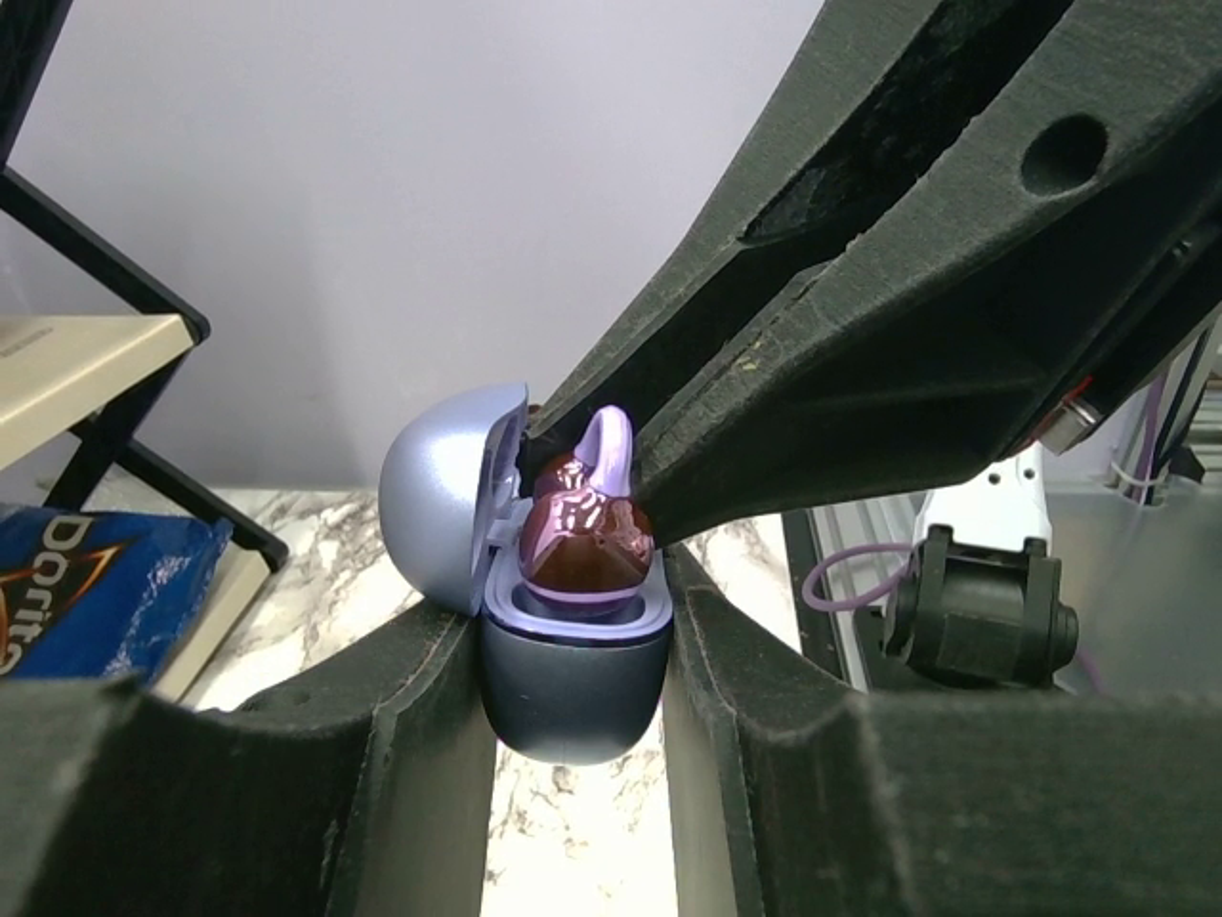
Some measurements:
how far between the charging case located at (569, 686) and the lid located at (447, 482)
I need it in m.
0.030 m
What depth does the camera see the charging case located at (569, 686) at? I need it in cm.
9.6 cm
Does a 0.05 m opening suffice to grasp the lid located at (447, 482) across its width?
yes
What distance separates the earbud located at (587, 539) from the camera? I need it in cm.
9.5 cm
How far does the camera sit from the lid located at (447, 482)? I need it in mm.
95 mm
